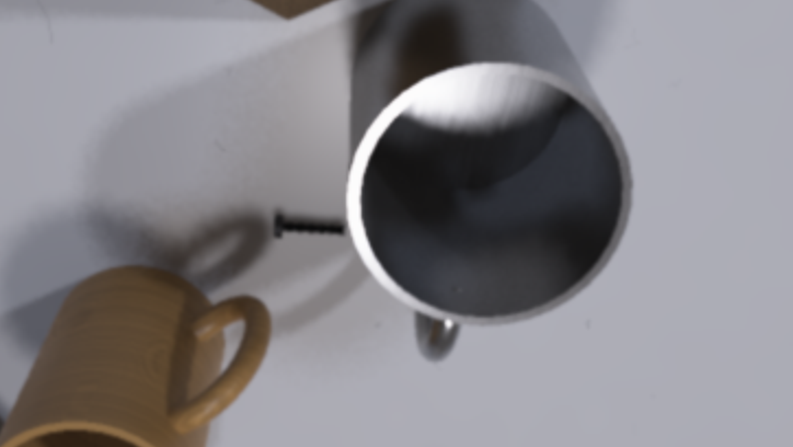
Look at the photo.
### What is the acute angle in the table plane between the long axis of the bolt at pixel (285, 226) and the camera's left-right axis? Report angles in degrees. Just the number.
5

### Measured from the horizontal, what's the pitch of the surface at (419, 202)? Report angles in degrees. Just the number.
90

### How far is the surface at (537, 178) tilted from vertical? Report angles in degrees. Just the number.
0

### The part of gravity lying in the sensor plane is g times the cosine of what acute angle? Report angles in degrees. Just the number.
65

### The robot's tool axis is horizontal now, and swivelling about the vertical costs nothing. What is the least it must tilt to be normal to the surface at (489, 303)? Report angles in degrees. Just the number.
0

